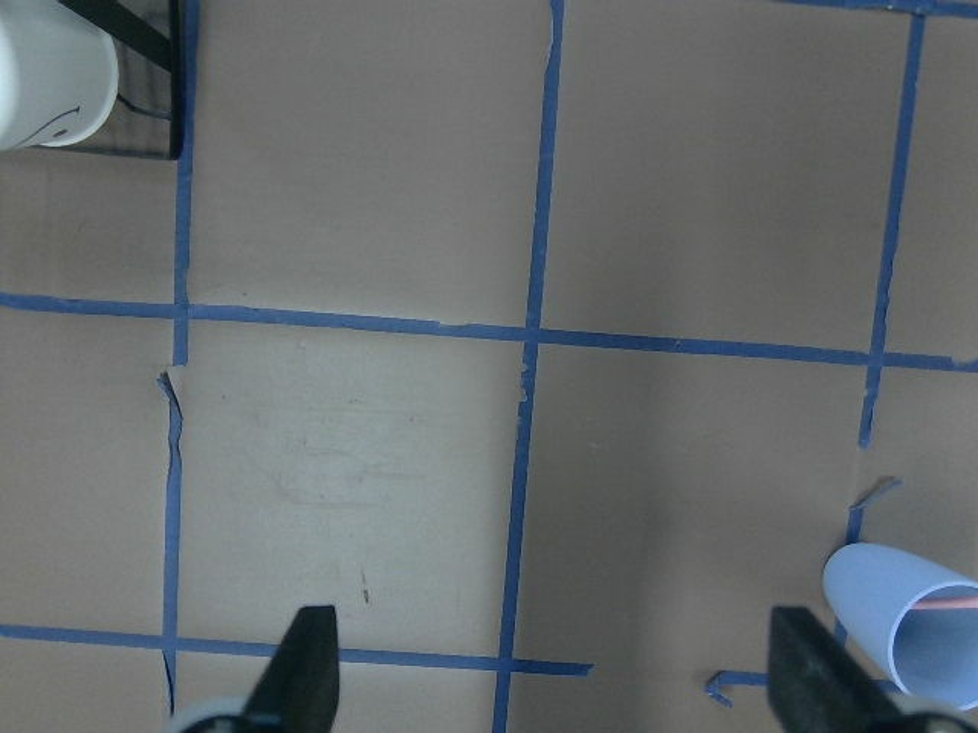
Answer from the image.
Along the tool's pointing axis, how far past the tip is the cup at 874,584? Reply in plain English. Roughly 10.8 inches.
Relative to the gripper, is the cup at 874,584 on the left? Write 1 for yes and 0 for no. 0
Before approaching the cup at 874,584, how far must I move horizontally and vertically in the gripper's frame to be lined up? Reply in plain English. It's 9.0 inches right and 4.3 inches down.
